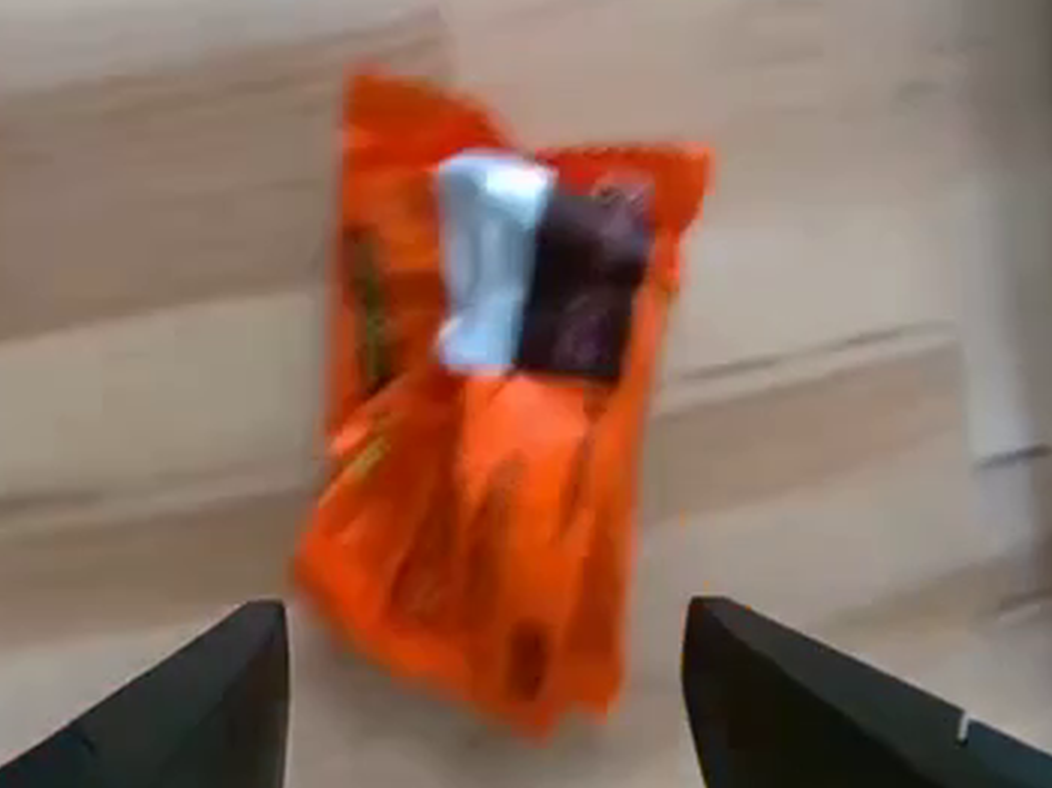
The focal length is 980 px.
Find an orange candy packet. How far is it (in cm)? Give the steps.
Pixel: (467, 545)
Edge pixels: (431, 688), (525, 155)
Apparent size = √((525 − 431)² + (688 − 155)²) = 541 px
Actual size ≈ 7.1 cm
Depth = focal length × actual size / apparent size = 980 × 7.1 / 541 = 12.9 cm
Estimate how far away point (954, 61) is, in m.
0.151
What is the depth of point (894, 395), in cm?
15.4
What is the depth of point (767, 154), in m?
0.149
